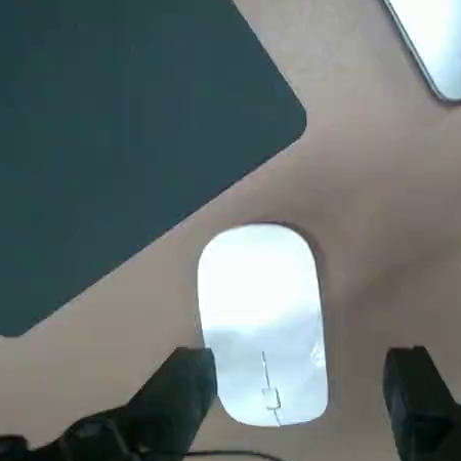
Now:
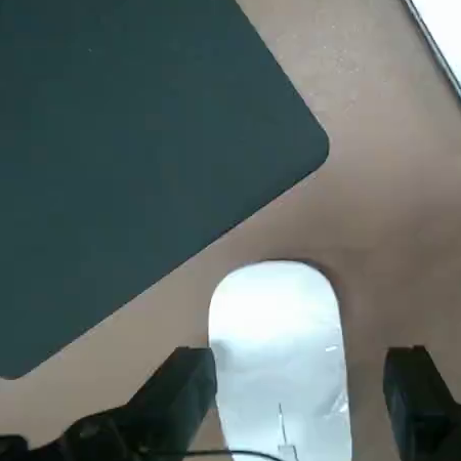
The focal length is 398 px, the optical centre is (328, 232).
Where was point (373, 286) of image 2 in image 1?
[347, 247]
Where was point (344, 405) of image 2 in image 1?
[321, 352]
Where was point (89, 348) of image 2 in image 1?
[84, 308]
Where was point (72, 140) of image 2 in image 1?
[61, 111]
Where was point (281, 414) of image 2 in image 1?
[265, 361]
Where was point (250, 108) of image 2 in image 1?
[232, 82]
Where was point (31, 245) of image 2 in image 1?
[24, 212]
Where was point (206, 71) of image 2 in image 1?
[190, 46]
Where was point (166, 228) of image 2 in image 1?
[155, 196]
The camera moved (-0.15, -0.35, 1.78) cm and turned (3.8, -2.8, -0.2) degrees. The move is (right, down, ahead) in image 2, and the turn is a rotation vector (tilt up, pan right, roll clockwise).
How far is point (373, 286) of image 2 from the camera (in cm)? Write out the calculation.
Match in image 1: (347, 247)
Lens distortion: small
Without the rotation = (347, 247) rotated by (-3.8, 2.8, 0.2) degrees = (367, 274)
Shift in y = 274 - 286 = -12 px
Pixels from centre = 274 - 232 = 42 px
Depth = (focal length * move down - pixels from centre * move ahead) / shift = (398 * (-0.35) - 42 * 1.78) / (-12) = (-139.3 - 74.76) / (-12) = -214.06 / (-12) = 17.8 cm
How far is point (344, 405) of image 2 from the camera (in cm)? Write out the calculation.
Match in image 1: (321, 352)
Lens distortion: small
Without the rotation = (321, 352) rotated by (-3.8, 2.8, 0.2) degrees = (340, 381)
Shift in y = 381 - 405 = -24 px
Pixels from centre = 381 - 232 = 149 px
Depth = (focal length * move down - pixels from centre * move ahead) / shift = (398 * (-0.35) - 149 * 1.78) / (-24) = (-139.3 - 265.22) / (-24) = -404.52 / (-24) = 16.9 cm
